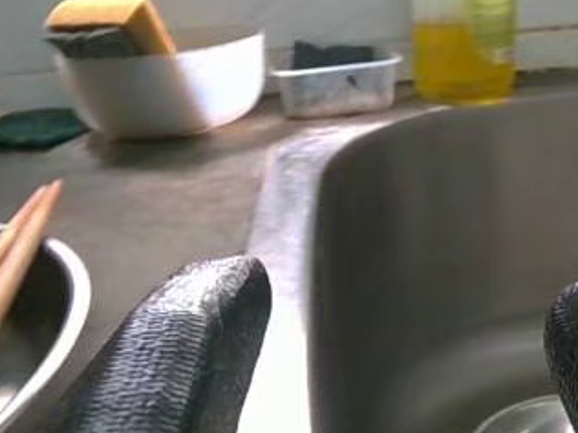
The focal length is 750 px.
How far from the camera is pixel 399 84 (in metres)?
0.53

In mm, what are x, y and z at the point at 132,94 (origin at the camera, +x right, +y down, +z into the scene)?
(-92, -73, 451)

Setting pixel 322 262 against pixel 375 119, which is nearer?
pixel 322 262

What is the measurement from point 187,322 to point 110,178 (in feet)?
1.16

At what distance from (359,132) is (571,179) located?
0.529 feet

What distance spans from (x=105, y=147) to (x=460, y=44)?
236 millimetres

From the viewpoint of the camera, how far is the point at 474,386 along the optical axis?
1.613 ft

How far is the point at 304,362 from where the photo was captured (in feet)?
0.70

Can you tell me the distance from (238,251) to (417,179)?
0.672ft

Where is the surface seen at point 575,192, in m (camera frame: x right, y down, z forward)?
(0.198, -0.017, 0.499)

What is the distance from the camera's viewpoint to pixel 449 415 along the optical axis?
466 mm

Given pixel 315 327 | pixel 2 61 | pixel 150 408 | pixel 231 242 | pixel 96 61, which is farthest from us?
pixel 2 61

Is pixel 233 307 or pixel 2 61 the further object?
pixel 2 61

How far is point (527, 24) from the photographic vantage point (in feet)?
1.76

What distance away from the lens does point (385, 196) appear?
45.0cm

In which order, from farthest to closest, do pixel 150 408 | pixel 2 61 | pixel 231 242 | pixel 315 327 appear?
pixel 2 61 > pixel 231 242 > pixel 315 327 > pixel 150 408

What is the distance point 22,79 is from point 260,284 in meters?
0.53

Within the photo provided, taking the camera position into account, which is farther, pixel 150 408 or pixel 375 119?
pixel 375 119

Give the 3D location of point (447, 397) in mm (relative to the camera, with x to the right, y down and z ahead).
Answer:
(104, 118, 479)

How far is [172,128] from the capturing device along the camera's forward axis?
0.47 metres

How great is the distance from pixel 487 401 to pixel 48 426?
45.6 centimetres

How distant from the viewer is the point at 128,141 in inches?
19.23

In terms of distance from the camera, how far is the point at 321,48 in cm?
54.4
